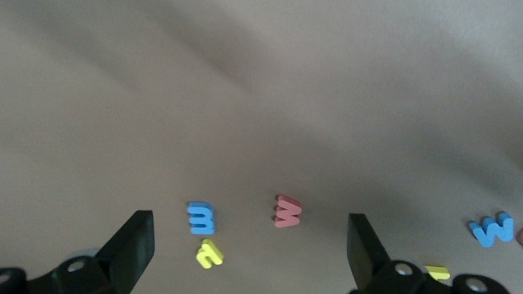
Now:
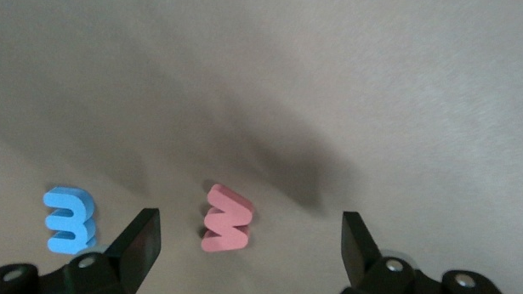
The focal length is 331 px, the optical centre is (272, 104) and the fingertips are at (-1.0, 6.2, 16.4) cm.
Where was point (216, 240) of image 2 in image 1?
[282, 222]
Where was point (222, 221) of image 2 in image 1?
[285, 213]
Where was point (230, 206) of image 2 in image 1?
[290, 206]
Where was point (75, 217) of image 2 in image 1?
[205, 217]
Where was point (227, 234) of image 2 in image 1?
[288, 219]
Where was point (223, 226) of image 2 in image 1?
[286, 215]
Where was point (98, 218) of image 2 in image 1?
[215, 216]
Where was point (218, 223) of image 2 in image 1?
[283, 214]
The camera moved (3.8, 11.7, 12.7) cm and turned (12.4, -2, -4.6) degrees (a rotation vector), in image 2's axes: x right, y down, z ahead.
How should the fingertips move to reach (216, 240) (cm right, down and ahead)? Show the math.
In image 1: (282, 222)
Lens distortion: small
Without the rotation = (282, 222) rotated by (-12.4, 2, 4.6) degrees = (282, 312)
Parallax in y = 312 − 240 = 72 px
Pixels from centre = 312 − 104 = 208 px
Depth = (focal length × move down − pixels from centre × move ahead) / parallax = (331 × 11.7 − 208 × 12.7) / 72 = (3872.7 − 2641.6) / 72 = 1231.1 / 72 = 17.1 cm
Right of the camera = (x − centre x) × depth / focal length = (216 − 272) × 17.1 / 331 = -2.9 cm
Down from the camera = (y − centre y) × depth / focal length = (240 − 104) × 17.1 / 331 = 7.0 cm
From the fingertips = (right, down, depth) − fingertips = (-2.9, 7.0, 17.1) − (-1.0, 6.2, 16.4) = (-1.9, 0.8, 0.7) cm
Between the fingers? maybe
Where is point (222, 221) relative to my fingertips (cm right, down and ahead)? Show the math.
In image 1: (285, 213)
Lens distortion: small
Without the rotation = (285, 213) rotated by (-12.4, 2, 4.6) degrees = (286, 301)
Parallax in y = 301 − 221 = 80 px
Pixels from centre = 301 − 104 = 197 px
Depth = (focal length × move down − pixels from centre × move ahead) / parallax = (331 × 11.7 − 197 × 12.7) / 80 = (3872.7 − 2501.9) / 80 = 1370.8 / 80 = 17.1 cm
Right of the camera = (x − centre x) × depth / focal length = (222 − 272) × 17.1 / 331 = -2.6 cm
Down from the camera = (y − centre y) × depth / focal length = (221 − 104) × 17.1 / 331 = 6.0 cm
From the fingertips = (right, down, depth) − fingertips = (-2.6, 6.0, 17.1) − (-1.0, 6.2, 16.4) = (-1.6, -0.2, 0.7) cm
Between the fingers? maybe
